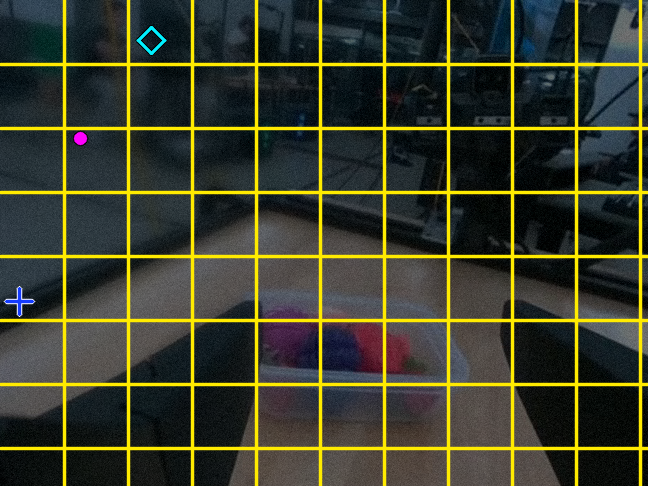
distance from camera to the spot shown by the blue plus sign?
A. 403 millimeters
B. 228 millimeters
A.
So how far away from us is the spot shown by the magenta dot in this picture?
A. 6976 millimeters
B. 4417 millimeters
B.
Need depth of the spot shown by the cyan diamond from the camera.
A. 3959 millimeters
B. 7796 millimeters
A.
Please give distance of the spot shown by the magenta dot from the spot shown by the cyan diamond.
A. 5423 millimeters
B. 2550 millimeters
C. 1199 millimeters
C.
